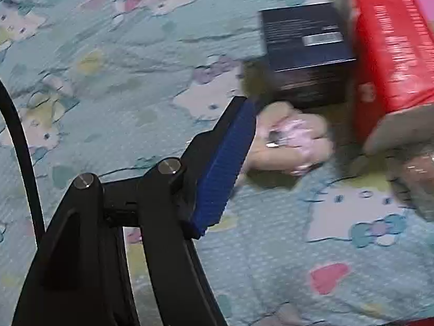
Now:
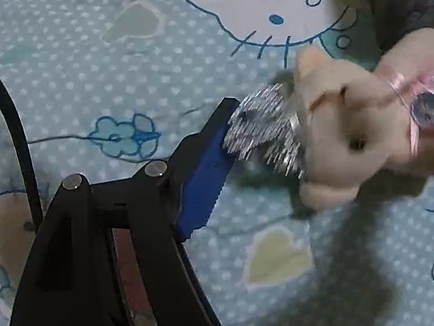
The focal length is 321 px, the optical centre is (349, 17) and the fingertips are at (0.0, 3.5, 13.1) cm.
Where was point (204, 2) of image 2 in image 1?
[179, 103]
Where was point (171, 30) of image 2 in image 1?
[165, 119]
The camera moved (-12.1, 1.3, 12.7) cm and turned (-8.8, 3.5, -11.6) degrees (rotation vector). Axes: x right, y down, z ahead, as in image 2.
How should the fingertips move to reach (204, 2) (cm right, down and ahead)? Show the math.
Match in image 1: (179, 103)
Lens distortion: too large to triangulate
Depth by eye ≈ 13.7 cm
Right of the camera ≈ -6.6 cm
Down from the camera ≈ -0.7 cm
Offset = (right, down, depth) - fingertips = (-6.6, -0.7, 13.7) - (0.0, 3.5, 13.1) = (-6.6, -4.2, 0.6) cm
Would the fingertips close on that exact spot? no
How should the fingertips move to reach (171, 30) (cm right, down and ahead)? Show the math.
Match in image 1: (165, 119)
Lens distortion: too large to triangulate
Depth by eye ≈ 12.3 cm
Right of the camera ≈ -7.6 cm
Down from the camera ≈ 0.6 cm
Offset = (right, down, depth) - fingertips = (-7.6, 0.6, 12.3) - (0.0, 3.5, 13.1) = (-7.6, -2.9, -0.8) cm
Would the fingertips close on that exact spot? no
